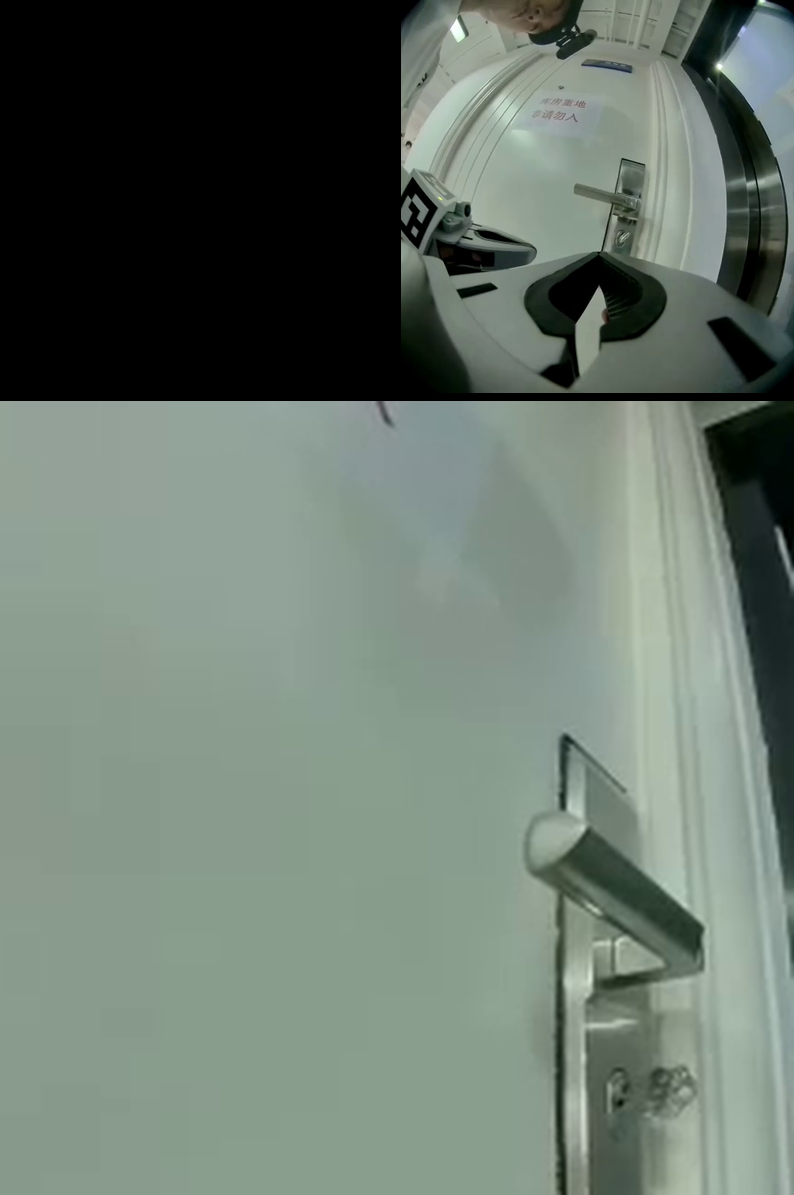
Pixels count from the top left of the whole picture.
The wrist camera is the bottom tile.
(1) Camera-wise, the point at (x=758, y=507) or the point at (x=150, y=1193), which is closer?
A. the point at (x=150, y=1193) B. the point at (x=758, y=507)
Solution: A.
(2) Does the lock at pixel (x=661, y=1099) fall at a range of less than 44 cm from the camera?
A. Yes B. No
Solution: A.
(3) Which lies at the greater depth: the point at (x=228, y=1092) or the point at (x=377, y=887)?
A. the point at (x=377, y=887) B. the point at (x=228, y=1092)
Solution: A.
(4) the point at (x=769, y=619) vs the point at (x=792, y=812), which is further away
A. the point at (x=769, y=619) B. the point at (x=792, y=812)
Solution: A.
